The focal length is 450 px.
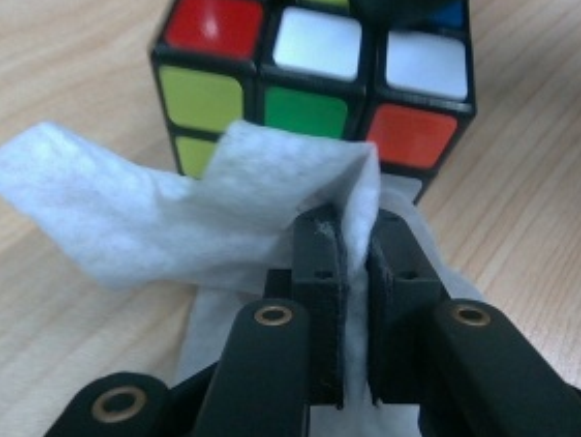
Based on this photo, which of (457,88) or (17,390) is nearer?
(457,88)

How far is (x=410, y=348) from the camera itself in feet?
0.21

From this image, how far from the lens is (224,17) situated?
3.17 inches

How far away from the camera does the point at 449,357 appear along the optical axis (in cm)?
5.2

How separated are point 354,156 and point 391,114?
0.034 feet

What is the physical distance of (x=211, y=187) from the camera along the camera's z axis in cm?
8.7

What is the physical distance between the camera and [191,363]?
0.325 feet

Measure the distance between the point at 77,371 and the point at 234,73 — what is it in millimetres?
76

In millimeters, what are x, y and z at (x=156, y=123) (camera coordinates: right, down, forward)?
(-41, -29, 138)

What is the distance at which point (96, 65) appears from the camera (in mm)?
147

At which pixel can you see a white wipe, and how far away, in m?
(164, 216), 0.098 m

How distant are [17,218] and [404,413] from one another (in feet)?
0.35

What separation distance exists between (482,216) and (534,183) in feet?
0.08

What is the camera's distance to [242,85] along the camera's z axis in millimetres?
80

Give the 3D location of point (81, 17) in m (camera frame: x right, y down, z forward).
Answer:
(-0.071, -0.069, 0.157)

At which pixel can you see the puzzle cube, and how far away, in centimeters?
(311,79), 7.8 centimeters

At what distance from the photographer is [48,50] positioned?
0.15 m

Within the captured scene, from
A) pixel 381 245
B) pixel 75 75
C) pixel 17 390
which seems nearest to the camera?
pixel 381 245

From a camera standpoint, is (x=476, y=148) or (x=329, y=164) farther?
(x=476, y=148)
